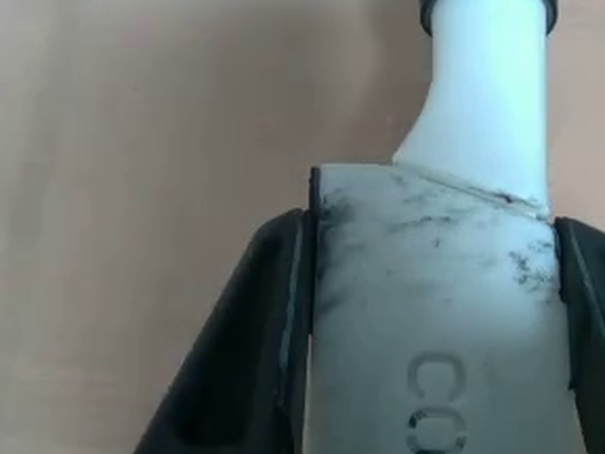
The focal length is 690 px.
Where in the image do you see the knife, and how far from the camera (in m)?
[437,404], 0.109 m

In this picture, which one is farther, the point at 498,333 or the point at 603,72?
the point at 603,72

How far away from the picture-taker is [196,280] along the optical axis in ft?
0.62

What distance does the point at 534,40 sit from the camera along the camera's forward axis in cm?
14.4

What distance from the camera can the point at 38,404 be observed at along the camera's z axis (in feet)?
0.58

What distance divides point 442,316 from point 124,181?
0.12 meters

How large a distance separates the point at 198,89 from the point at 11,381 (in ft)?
0.33

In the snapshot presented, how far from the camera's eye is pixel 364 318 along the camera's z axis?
0.394ft

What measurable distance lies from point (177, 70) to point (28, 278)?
7.9 centimetres

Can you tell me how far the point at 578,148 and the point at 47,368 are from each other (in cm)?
15.9

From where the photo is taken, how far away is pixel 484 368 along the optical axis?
111 mm

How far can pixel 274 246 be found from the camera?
12.7 centimetres

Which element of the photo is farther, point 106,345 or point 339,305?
point 106,345

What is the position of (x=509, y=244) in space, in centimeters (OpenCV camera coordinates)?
(3.8, 0.3, 12.2)

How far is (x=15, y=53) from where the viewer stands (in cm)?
23.4

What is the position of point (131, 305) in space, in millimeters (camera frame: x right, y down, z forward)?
(-44, 21, 187)

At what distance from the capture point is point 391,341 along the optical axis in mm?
116

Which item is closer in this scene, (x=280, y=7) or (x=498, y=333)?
(x=498, y=333)
